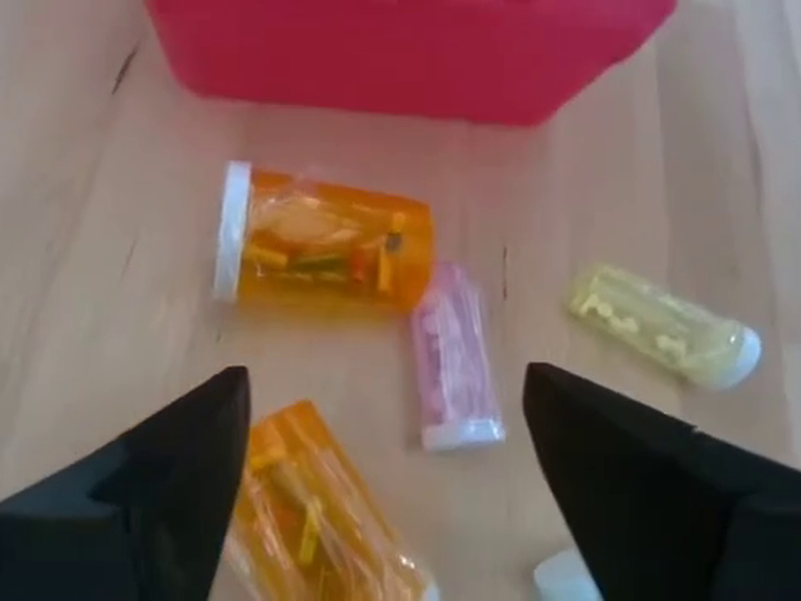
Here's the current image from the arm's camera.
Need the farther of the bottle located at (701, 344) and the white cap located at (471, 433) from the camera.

I'd go with the bottle.

